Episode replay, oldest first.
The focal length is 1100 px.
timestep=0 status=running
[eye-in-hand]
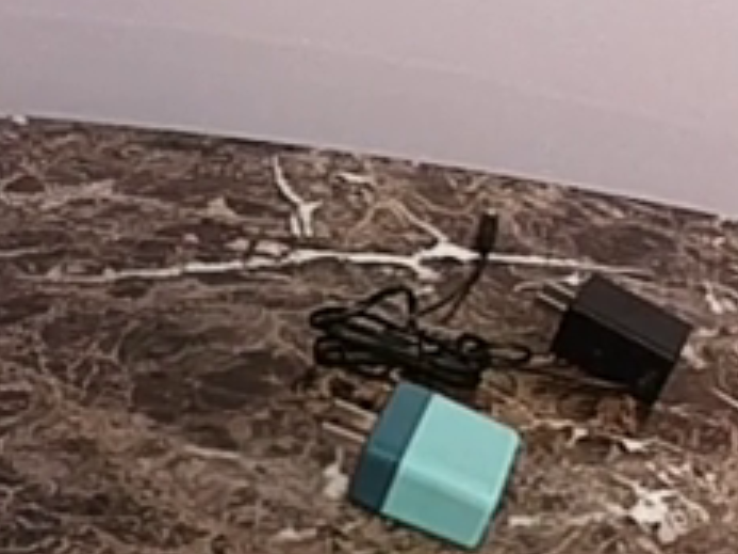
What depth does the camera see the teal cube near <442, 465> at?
About 0.335 m.

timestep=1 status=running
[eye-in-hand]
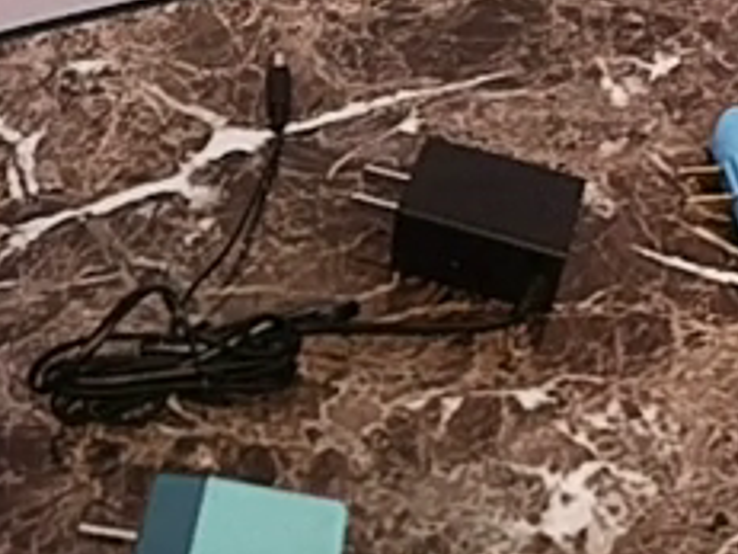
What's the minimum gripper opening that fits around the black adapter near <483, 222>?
About 0.050 m.

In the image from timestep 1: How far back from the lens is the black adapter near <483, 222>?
About 0.290 m.

